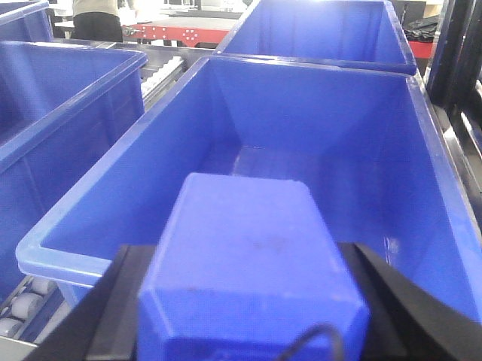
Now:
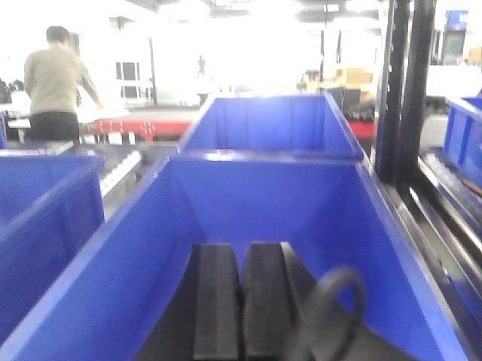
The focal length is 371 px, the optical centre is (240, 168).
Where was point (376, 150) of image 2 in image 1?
[432, 68]
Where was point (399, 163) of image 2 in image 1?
[455, 84]
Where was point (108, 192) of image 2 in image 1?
[149, 93]
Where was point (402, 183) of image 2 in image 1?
[454, 107]
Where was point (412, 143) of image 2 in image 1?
[473, 64]
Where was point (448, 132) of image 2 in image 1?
out of view
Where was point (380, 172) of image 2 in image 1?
[432, 94]
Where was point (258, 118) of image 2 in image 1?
[306, 25]
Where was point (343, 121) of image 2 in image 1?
[399, 30]
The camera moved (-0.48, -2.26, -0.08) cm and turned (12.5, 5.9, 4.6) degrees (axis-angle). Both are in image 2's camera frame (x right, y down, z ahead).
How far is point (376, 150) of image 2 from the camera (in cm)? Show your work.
Match in image 1: (432, 68)
Lens distortion: small
Corrected for the turn = (432, 68) rotated by (-12.5, -5.9, -4.6) degrees = (375, 141)
Shift in y = 141 - 150 = -9 px, too small to triangulate
Depth by eye ≈ 94.9 cm
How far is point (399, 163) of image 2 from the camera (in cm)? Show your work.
Match in image 1: (455, 84)
Lens distortion: small
Corrected for the turn = (455, 84) rotated by (-12.5, -5.9, -4.6) degrees = (398, 154)
Shift in y = 154 - 163 = -9 px, too small to triangulate
Depth by eye ≈ 94.9 cm
